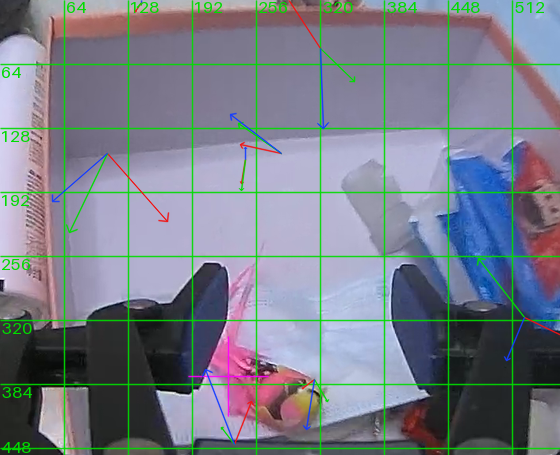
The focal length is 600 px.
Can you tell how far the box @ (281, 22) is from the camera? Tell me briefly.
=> 34.6 cm.
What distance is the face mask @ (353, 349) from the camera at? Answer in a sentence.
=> Its depth is about 33.0 cm.
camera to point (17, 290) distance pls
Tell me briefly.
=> Somewhere near 27.8 cm.
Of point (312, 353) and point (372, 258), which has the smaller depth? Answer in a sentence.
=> It looks like point (312, 353) is nearer.
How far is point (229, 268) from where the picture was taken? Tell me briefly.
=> Roughly 36.8 cm from the viewpoint.
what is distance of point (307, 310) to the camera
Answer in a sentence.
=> It's about 35.8 cm away.
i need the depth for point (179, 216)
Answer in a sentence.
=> It's 38.2 cm away.
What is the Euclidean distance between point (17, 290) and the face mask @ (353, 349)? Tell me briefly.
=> Looks like 18.3 cm.
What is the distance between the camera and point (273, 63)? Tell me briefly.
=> Close to 37.0 cm.
